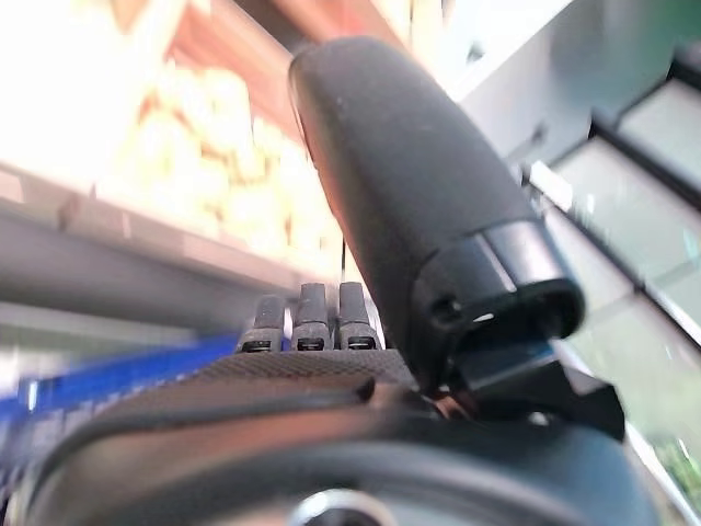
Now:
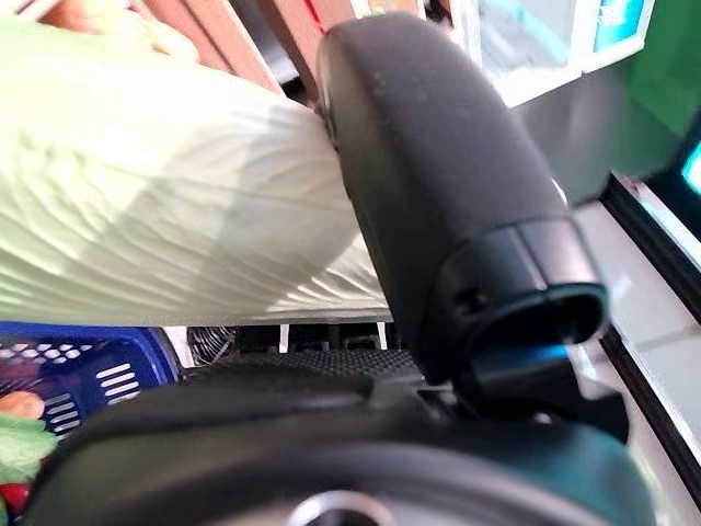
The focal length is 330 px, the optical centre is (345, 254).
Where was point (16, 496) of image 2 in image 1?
hidden
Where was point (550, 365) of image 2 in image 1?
on the gripper
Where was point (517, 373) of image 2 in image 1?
on the gripper
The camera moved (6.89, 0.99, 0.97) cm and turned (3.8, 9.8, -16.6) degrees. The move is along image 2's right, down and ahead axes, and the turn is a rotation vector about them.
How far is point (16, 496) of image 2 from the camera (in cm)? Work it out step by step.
In image 1: hidden, so can't triangulate
Depth ≈ 42.7 cm
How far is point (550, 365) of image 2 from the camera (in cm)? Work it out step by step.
In image 1: it moves with the camera, so can't triangulate
Depth ≈ 5.2 cm
